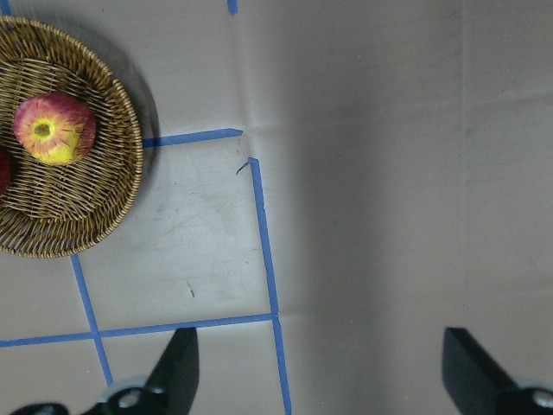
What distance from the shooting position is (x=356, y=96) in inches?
17.28

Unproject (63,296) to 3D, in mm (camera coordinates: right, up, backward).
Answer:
(-274, -112, -509)

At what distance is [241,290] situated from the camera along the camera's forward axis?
50.4 cm

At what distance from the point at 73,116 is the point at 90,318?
0.882 ft

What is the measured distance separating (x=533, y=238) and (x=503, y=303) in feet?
0.30

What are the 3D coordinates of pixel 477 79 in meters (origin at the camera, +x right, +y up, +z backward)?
(0.215, 0.140, -0.433)

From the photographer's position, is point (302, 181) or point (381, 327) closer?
point (302, 181)

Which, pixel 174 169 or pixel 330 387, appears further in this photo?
pixel 330 387

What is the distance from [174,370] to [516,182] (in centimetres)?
46.8

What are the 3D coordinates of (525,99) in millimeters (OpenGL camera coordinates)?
(271, 120, -439)

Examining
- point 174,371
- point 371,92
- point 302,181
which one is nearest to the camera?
point 174,371

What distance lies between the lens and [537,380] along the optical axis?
1.760 feet

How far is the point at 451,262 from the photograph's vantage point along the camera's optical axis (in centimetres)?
49.1

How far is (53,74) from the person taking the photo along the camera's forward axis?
43.0 cm

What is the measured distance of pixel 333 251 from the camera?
488 millimetres

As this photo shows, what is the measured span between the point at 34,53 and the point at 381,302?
48.6cm

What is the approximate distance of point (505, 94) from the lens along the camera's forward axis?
1.434 ft

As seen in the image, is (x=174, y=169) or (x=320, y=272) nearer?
(x=174, y=169)

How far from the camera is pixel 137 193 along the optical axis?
0.47m

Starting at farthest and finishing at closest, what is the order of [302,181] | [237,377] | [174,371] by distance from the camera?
[237,377] > [302,181] > [174,371]

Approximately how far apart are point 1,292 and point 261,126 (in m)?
0.39

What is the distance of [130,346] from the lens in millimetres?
528

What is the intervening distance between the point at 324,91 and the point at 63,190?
0.32 m
